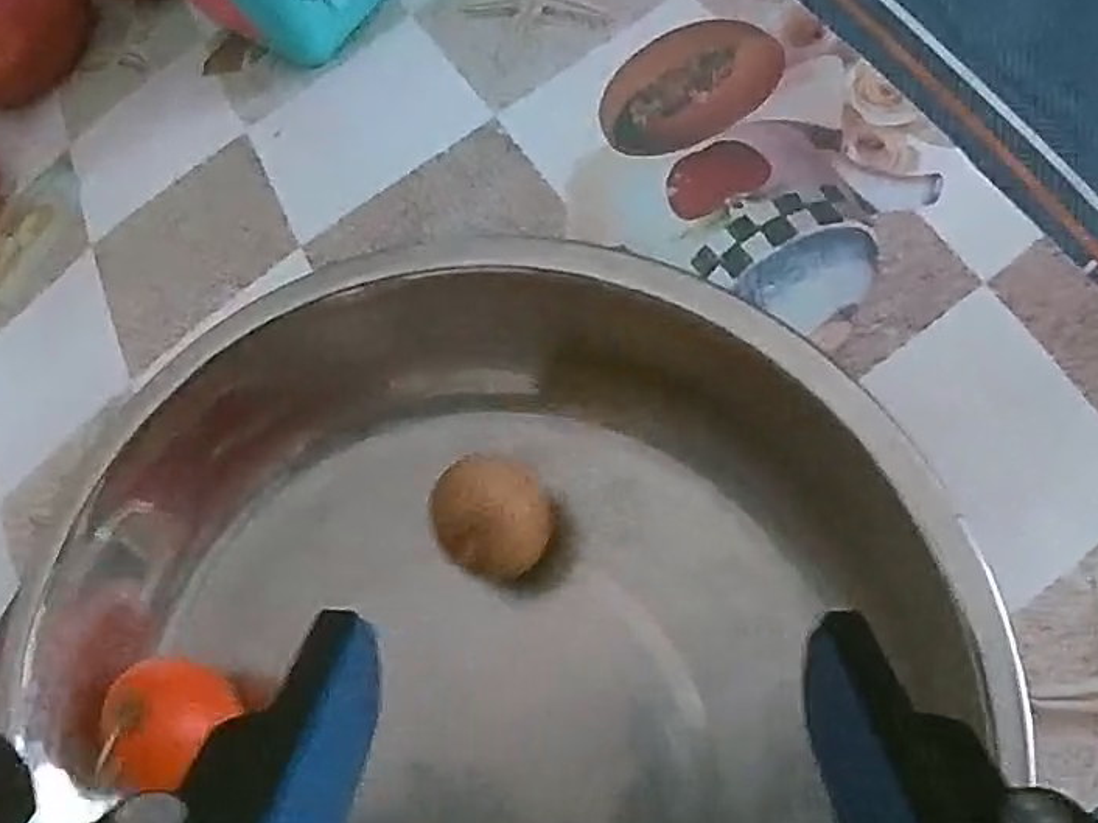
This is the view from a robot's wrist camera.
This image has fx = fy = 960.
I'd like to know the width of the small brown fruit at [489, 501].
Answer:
I'd say 0.028 m.
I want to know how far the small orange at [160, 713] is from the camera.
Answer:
About 0.195 m.
